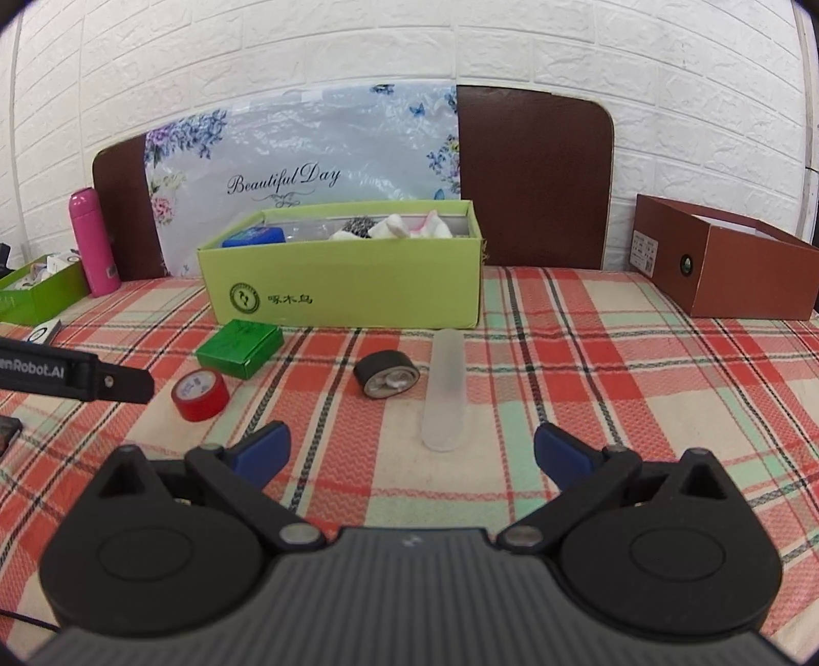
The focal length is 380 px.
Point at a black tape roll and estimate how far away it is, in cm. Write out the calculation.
Location: (388, 373)
Edge pixels: (361, 387), (410, 360)
Span in the image = sqrt((410 - 361)**2 + (387 - 360)**2) = 56 px
Actual span ~ 4.0 cm
Depth = focal length * actual span / span in the image = 380 * 4.0 / 56 = 27.1 cm
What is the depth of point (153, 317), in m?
0.41
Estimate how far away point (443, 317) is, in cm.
35.0
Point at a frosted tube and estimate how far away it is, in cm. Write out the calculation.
Location: (445, 408)
Edge pixels: (427, 388), (465, 393)
Span in the image = sqrt((465 - 427)**2 + (393 - 388)**2) = 38 px
Actual span ~ 2.9 cm
Depth = focal length * actual span / span in the image = 380 * 2.9 / 38 = 29.0 cm
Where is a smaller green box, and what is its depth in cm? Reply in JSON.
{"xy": [240, 348], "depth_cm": 30.4}
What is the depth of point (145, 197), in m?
0.48
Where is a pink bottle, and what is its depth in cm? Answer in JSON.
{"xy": [103, 281], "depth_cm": 50.6}
